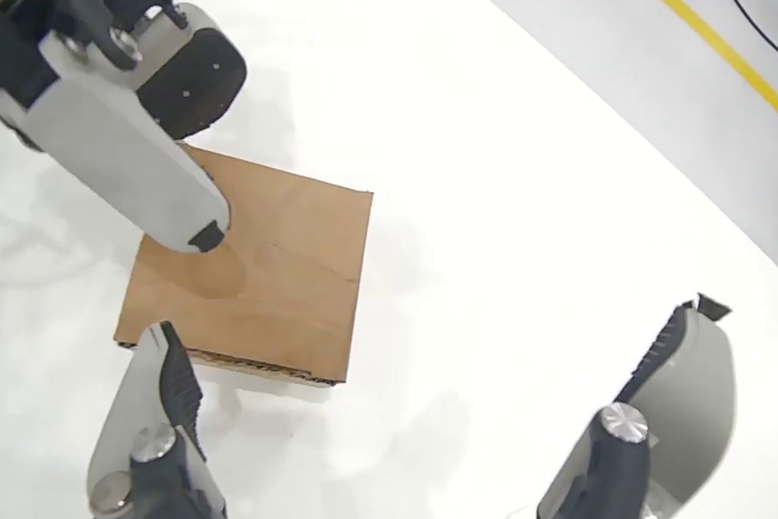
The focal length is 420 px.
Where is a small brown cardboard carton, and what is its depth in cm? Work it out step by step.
Pixel: (269, 302)
Edges: (140, 242), (357, 290)
Span in pixels = sqrt((357 - 140)**2 + (290 - 242)**2) = 222 px
True span ~ 8.0 cm
Depth = focal length * true span / span in pixels = 420 * 8.0 / 222 = 15.1 cm
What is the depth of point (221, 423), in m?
0.222
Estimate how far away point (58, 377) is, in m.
0.211
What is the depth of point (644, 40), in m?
1.331
